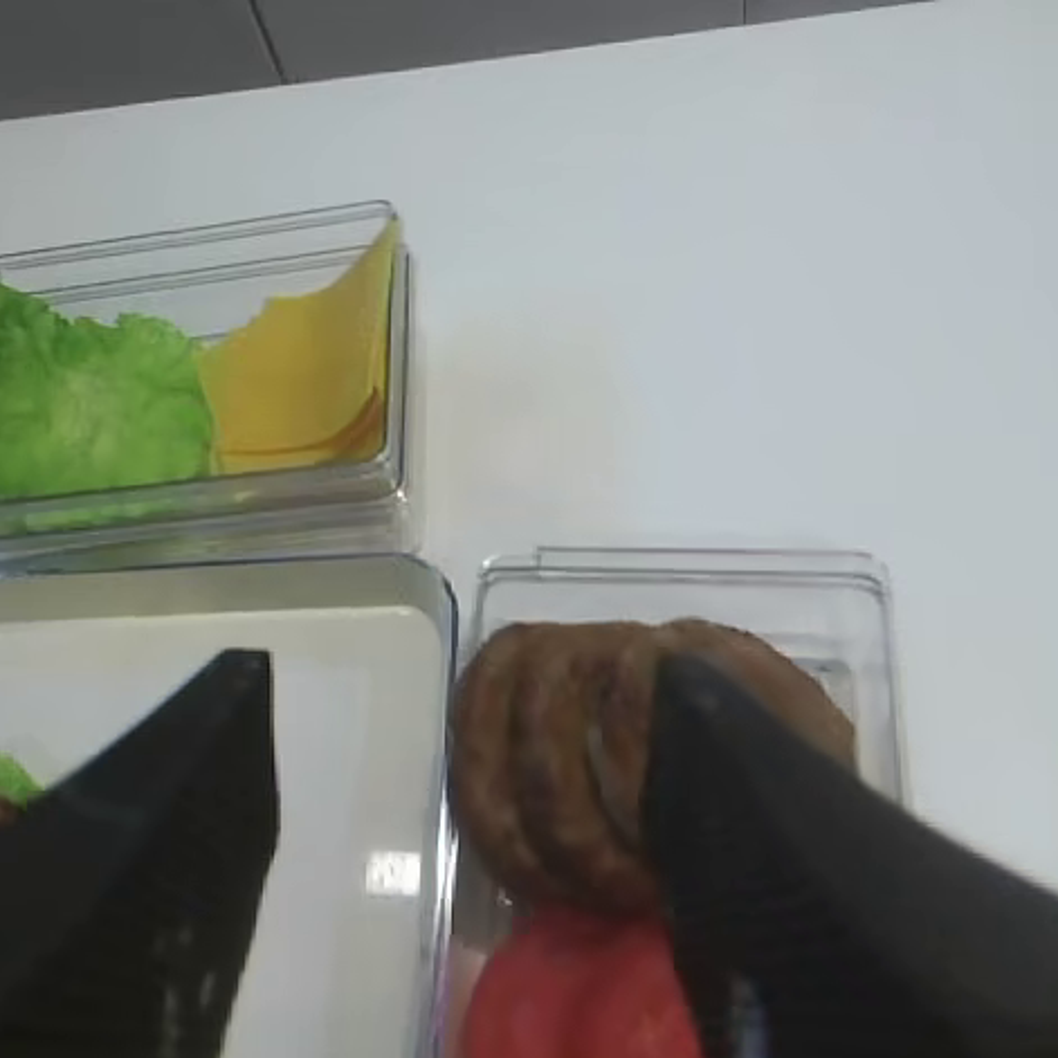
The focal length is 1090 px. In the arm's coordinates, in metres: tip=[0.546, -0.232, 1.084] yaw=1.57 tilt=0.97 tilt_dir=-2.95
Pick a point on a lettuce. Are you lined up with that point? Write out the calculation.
Lettuce: at (43, 394)
Where the gripper would land if lowered straight down: (680, 1028)
Offset right in the image ≈ -0.243 m
Offset up in the image ≈ 0.249 m
Image right, in the arm's axes = (cos(yaw), sin(yaw)) = (cos(1.57), sin(1.57)) = (0.001, 1.000)
Image up, in the arm's axes = (-sin(yaw), cos(yaw)) = (-1.000, 0.001)
Move = offset right × image right + offset up × image up = -0.243 × (0.001, 1.000) + 0.249 × (-1.000, 0.001) = (-0.249, -0.243) m
Target = tip + move = (0.546, -0.232) + (-0.249, -0.243) = (0.297, -0.475) m
Length of the move = √((-0.249)² + (-0.243)²) = 0.348 m
Lined up (within 0.02 m)? 0.348 ≥ 0.02, so no
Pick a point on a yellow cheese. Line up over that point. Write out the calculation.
Yellow cheese: at (302, 369)
Where the gripper would land if lowered straight down: (680, 1028)
Offset right in the image ≈ -0.127 m
Offset up in the image ≈ 0.246 m
Image right, in the arm's axes = (cos(yaw), sin(yaw)) = (cos(1.57), sin(1.57)) = (0.001, 1.000)
Image up, in the arm's axes = (-sin(yaw), cos(yaw)) = (-1.000, 0.001)
Move = offset right × image right + offset up × image up = -0.127 × (0.001, 1.000) + 0.246 × (-1.000, 0.001) = (-0.246, -0.127) m
Target = tip + move = (0.546, -0.232) + (-0.246, -0.127) = (0.300, -0.359) m
Length of the move = √((-0.246)² + (-0.127)²) = 0.277 m
Lined up before moving (within 0.02 m)? 0.277 ≥ 0.02, so no
